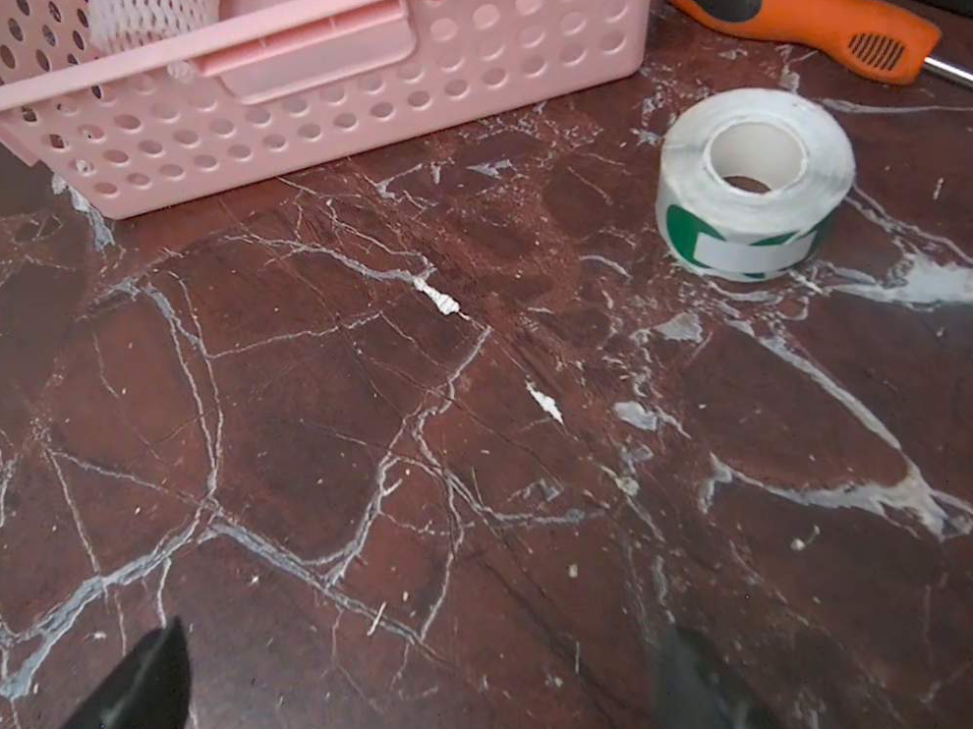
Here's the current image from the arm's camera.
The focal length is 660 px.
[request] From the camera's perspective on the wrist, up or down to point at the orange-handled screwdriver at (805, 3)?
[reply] Up
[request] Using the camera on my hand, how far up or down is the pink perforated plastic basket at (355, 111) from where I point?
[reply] 3 centimeters up
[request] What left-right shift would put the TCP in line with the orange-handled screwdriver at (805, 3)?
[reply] 14 centimeters to the right
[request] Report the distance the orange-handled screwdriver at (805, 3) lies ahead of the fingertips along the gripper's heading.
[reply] 19 centimeters
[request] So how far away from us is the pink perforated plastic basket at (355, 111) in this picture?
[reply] 25 centimeters
